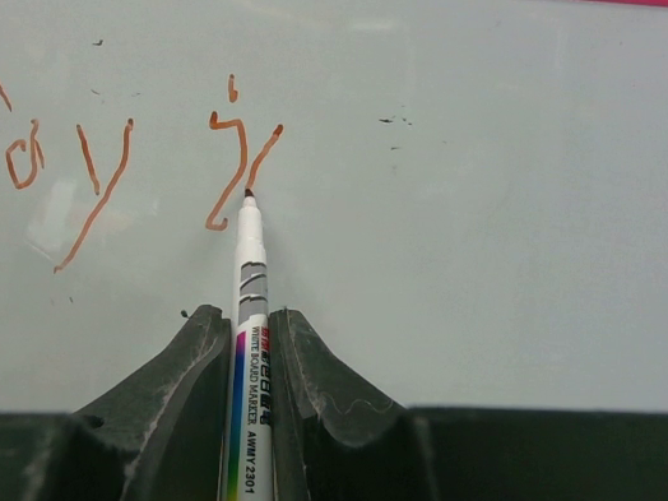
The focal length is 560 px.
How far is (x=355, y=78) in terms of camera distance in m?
0.19

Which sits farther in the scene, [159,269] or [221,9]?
[159,269]

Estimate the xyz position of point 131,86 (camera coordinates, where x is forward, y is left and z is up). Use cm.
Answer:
(19.0, 7.2, 5.9)

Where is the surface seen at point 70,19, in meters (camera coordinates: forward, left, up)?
(0.183, 0.092, 0.081)

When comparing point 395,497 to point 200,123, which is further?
point 200,123

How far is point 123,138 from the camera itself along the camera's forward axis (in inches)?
7.73

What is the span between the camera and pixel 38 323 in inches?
8.71

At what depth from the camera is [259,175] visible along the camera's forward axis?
20.1cm

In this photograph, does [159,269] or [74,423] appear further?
[159,269]

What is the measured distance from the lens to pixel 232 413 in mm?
114

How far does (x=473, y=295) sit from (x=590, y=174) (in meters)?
0.06

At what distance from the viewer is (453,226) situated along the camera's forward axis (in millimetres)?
207

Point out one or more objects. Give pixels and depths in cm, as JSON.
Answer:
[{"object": "whiteboard", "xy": [513, 202], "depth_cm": 20.4}, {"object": "marker", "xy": [250, 253], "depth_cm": 15.9}]

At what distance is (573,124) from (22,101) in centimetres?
19.5

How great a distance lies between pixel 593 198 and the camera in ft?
0.67

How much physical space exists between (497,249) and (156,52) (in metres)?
0.14

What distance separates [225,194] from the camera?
20.3 centimetres

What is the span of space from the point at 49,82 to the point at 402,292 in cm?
15.3
